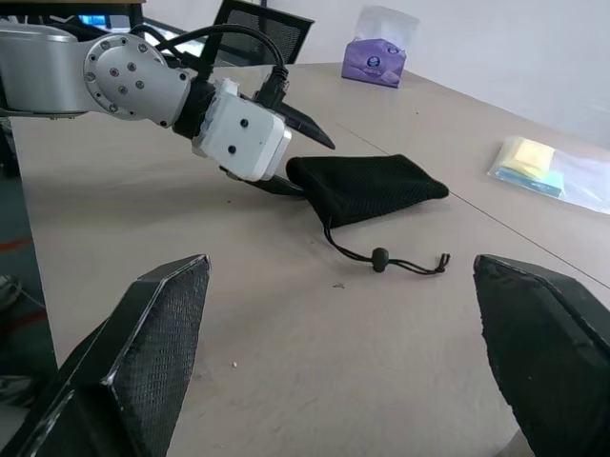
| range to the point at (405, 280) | 0.31 metres. |
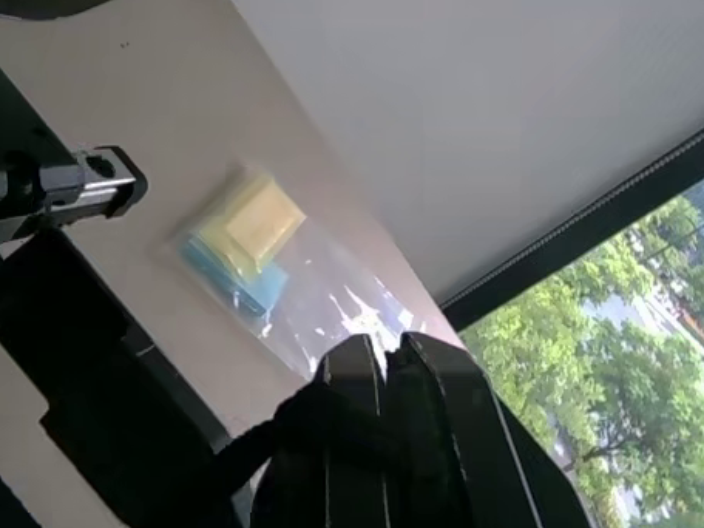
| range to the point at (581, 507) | 0.07 metres. |
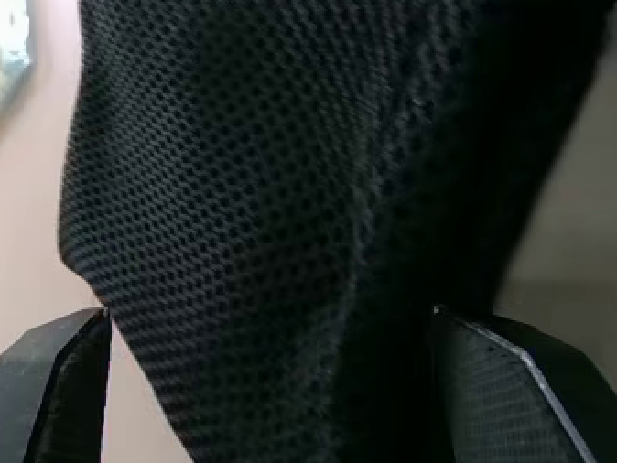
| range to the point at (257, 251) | 0.12 metres. |
